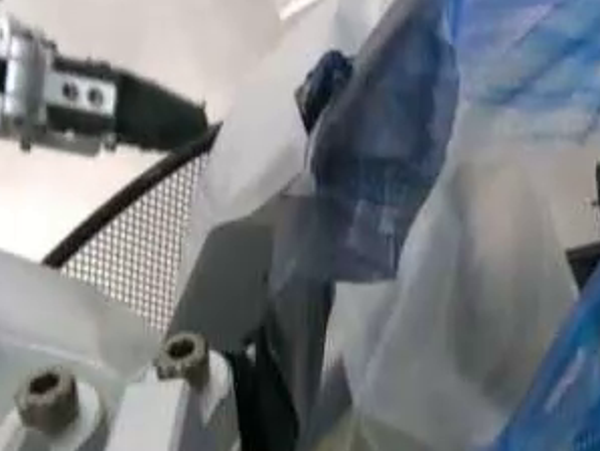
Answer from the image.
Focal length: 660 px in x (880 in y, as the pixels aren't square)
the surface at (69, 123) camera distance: 0.297 meters
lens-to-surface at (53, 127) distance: 0.296 meters
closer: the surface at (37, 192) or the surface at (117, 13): the surface at (117, 13)
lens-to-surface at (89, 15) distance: 0.596 meters
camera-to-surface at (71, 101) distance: 0.295 meters
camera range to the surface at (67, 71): 0.296 meters
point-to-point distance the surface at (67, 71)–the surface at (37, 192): 0.464 meters
